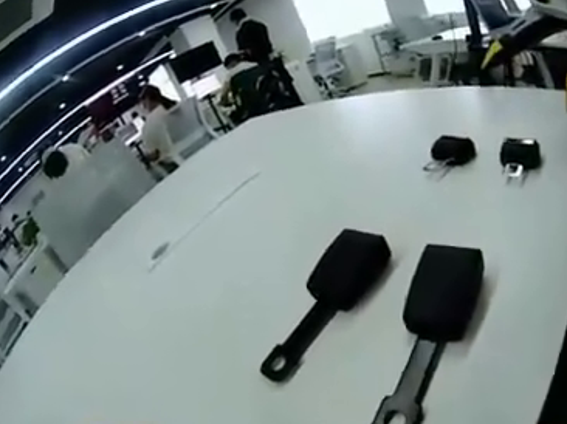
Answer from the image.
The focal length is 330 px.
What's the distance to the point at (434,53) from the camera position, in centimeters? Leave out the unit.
173.3
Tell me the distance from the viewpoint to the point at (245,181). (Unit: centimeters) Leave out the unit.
63.5
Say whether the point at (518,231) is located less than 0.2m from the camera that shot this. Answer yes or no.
No.
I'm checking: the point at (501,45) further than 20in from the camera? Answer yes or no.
No.
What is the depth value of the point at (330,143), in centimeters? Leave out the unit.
61.4
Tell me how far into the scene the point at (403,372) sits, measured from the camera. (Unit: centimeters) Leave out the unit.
19.6
